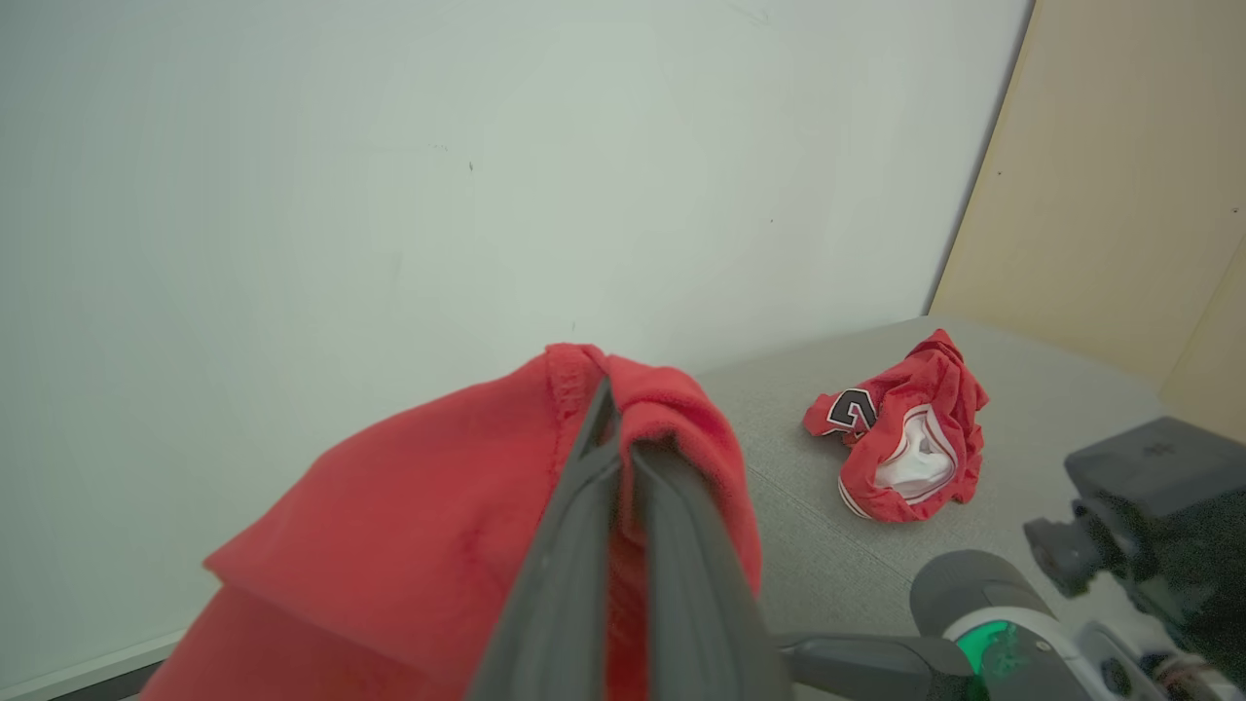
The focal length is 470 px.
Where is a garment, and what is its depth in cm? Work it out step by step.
Pixel: (901, 417)
Endpoints: (839, 478), (987, 396)
Apparent span = sqrt((987 - 839)^2 + (478 - 396)^2) = 169 px
Physical span: about 16.8 cm
Distance = focal length * physical span / apparent span = 470 * 16.8 / 169 = 46.7 cm
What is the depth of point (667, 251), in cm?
72.5
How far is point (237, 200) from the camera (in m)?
0.401
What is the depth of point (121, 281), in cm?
37.2
